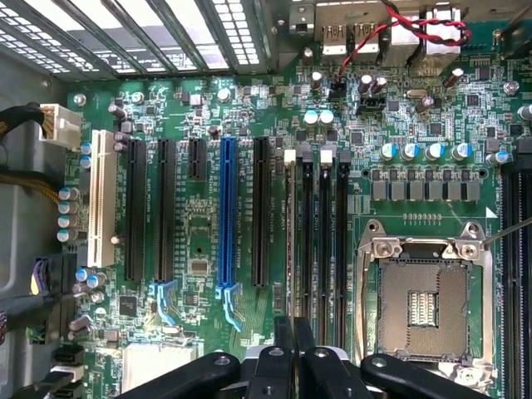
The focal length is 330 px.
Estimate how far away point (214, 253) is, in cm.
20.7
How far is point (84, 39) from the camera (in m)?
0.171
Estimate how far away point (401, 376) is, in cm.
8.6
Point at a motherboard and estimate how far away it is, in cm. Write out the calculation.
Position in the image: (231, 204)
Opposite edges: (60, 225), (500, 224)
Size in pixels = √((500 − 60)² + (225 − 224)²) = 440 px
Physical size ≈ 27.0 cm
Distance = focal length × physical size ÷ size in pixels = 330 × 27.0 ÷ 440 = 20.2 cm
